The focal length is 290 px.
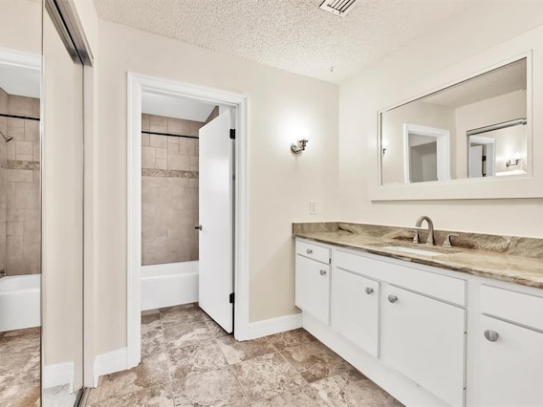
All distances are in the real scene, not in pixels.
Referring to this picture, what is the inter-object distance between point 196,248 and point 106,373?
215cm

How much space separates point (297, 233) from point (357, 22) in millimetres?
1634

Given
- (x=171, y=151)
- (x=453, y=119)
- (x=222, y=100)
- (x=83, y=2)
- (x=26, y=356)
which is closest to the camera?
(x=26, y=356)

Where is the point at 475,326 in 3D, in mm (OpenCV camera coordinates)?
(861, 519, 1222)

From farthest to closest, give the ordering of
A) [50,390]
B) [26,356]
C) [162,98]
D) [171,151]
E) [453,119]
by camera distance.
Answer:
1. [171,151]
2. [162,98]
3. [453,119]
4. [50,390]
5. [26,356]

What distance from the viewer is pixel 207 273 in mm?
2827

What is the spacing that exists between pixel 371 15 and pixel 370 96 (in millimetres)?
742

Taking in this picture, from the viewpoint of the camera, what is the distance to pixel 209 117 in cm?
378

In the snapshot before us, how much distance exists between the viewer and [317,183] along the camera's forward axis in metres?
2.71

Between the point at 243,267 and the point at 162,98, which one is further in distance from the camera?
the point at 162,98

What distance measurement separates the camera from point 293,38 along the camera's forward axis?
209 cm

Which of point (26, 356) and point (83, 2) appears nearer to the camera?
point (26, 356)

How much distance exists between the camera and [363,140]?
257cm

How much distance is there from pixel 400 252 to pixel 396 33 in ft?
5.09

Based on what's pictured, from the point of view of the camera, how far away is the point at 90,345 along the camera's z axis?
1727 millimetres

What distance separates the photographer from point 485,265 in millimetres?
1265

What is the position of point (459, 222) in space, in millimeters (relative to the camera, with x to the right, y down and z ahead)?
(1193, 118, 1839)

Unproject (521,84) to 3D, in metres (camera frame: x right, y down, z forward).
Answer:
(1.35, -0.64, 1.57)

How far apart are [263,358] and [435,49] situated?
2.49m

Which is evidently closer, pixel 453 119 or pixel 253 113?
pixel 453 119

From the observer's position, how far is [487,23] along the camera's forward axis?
5.56 feet

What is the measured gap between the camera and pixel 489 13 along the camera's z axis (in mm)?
1680

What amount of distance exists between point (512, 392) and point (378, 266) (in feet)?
2.43
